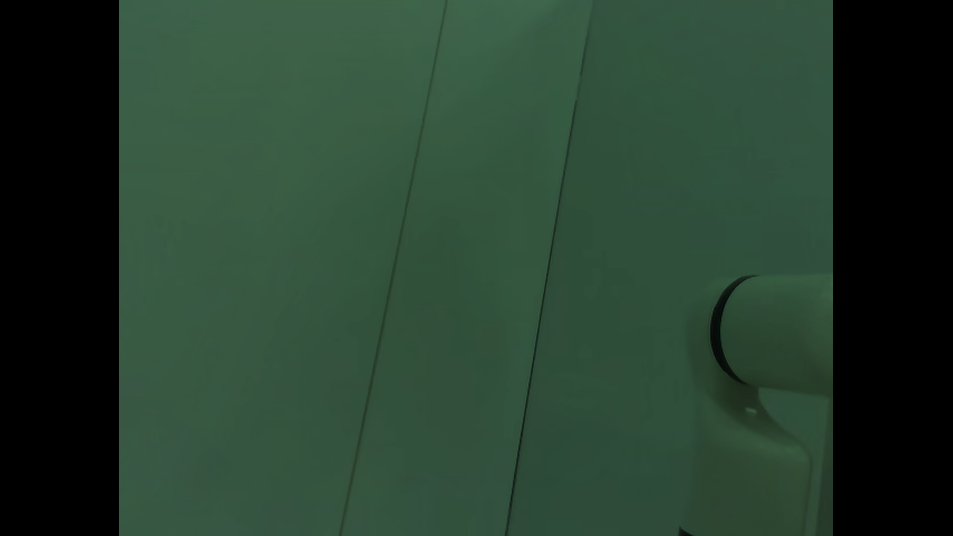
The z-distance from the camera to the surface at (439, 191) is 0.748 m.
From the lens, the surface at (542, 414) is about 0.980 m away.
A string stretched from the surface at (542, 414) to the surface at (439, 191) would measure 0.400 m.
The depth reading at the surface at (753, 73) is 0.947 m.
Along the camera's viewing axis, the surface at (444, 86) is 0.741 m out.
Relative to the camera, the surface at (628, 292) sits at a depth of 0.959 m.
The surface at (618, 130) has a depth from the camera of 1.006 m.
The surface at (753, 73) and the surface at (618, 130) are 0.193 m apart.
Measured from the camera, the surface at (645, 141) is 0.988 m away.
